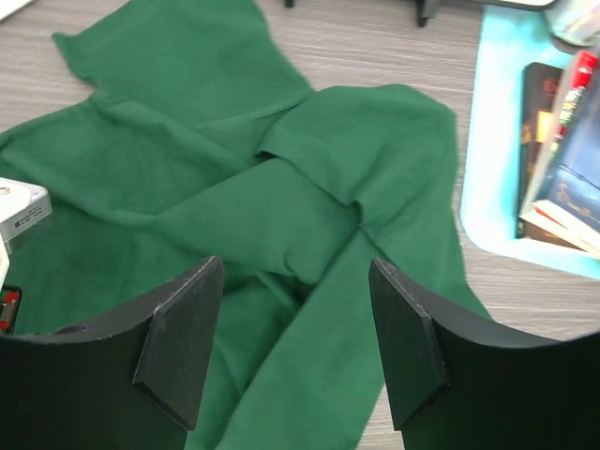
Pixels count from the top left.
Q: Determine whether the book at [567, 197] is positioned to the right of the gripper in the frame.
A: yep
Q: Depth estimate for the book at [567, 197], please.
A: roughly 32.2 centimeters
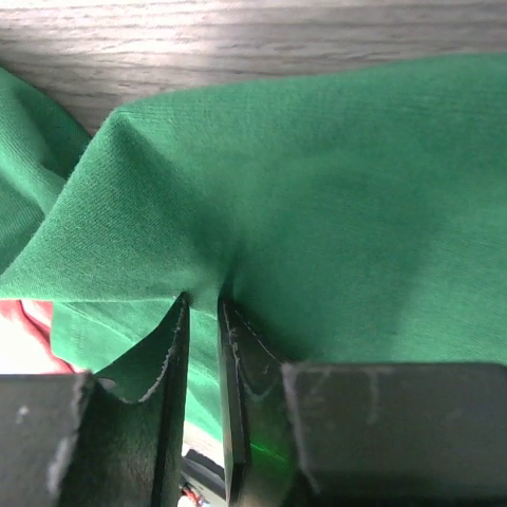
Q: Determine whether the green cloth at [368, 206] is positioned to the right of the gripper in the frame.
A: yep
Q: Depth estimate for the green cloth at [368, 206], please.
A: roughly 8.7 centimeters
